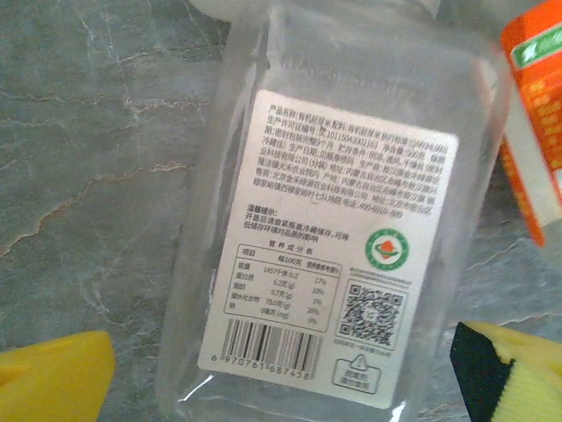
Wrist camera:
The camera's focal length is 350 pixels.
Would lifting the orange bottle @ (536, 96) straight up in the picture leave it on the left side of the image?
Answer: No
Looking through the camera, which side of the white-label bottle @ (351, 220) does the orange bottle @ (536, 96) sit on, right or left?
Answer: Right
